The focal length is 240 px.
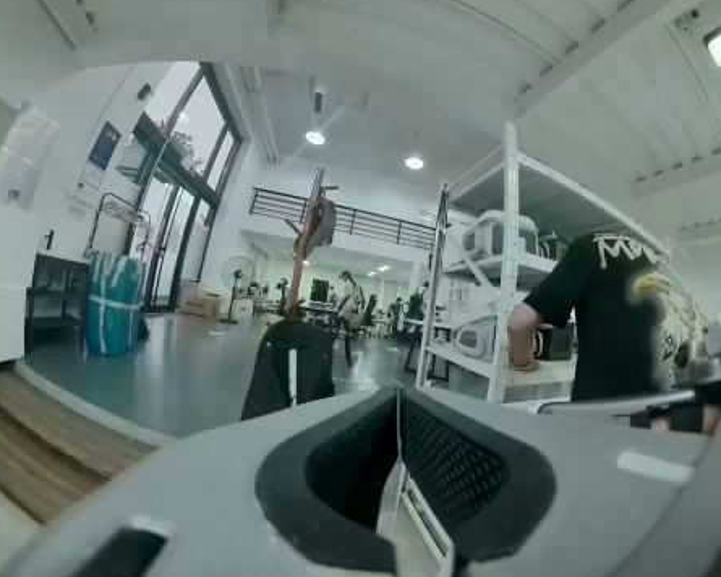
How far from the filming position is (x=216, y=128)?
4244mm

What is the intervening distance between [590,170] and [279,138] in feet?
21.87

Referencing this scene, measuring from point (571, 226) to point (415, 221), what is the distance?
19.085 feet

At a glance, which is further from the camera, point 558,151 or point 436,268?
point 558,151

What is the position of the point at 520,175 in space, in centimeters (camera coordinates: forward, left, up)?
(84.4, -67.8, 48.2)

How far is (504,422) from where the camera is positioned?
0.07 meters

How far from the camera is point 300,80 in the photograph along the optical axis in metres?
3.85

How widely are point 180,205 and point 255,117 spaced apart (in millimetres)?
2681

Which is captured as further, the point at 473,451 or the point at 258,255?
the point at 258,255

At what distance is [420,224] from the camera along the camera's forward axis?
670.4cm

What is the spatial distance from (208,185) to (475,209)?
17.724 feet

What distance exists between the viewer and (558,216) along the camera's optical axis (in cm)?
106.1

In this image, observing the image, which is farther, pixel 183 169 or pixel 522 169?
pixel 183 169

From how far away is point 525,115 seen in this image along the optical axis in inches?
53.79

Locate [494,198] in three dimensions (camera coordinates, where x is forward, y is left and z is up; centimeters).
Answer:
(116.0, -73.0, 49.3)

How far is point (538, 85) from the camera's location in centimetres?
112.7

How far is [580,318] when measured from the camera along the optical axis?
493 millimetres

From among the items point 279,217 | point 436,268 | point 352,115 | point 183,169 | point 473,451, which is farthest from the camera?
point 279,217

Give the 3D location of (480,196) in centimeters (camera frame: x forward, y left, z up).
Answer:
(118.9, -65.4, 50.6)

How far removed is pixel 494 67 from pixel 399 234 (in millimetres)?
5463

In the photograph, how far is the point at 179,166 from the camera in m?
3.43

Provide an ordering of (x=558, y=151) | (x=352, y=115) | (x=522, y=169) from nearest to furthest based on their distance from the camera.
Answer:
(x=522, y=169), (x=558, y=151), (x=352, y=115)

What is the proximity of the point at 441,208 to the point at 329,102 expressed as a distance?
15.419 ft
